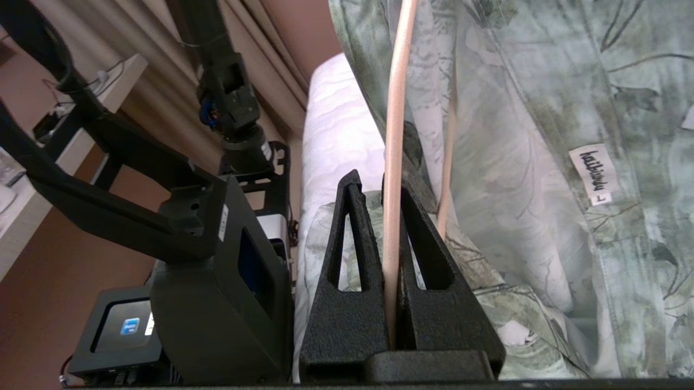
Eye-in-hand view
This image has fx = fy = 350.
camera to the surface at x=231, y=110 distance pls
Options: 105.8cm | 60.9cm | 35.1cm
60.9cm
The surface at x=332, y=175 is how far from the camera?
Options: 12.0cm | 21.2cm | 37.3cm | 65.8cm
65.8cm
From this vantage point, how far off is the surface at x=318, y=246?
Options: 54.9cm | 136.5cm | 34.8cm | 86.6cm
54.9cm
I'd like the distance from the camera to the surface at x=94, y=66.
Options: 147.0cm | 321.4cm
147.0cm
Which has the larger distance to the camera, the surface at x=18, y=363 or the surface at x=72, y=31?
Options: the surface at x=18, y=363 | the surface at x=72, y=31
the surface at x=72, y=31
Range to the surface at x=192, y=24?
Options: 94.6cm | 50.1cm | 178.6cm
50.1cm
